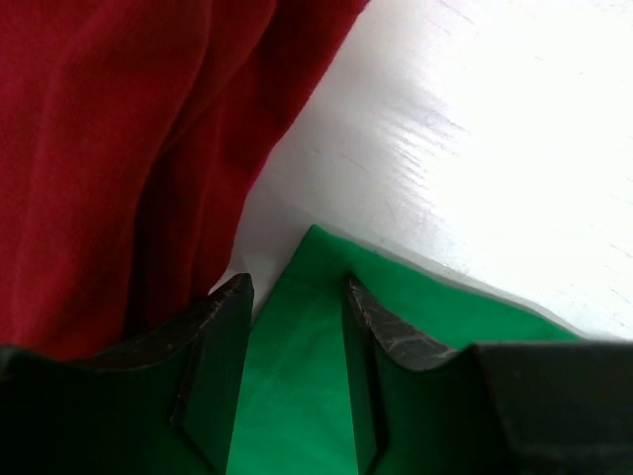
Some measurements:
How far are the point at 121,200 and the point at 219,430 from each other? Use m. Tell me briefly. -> Approximately 0.060 m.
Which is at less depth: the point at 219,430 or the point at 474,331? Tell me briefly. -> Going with the point at 219,430.
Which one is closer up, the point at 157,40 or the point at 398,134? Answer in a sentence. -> Pretty sure it's the point at 157,40.
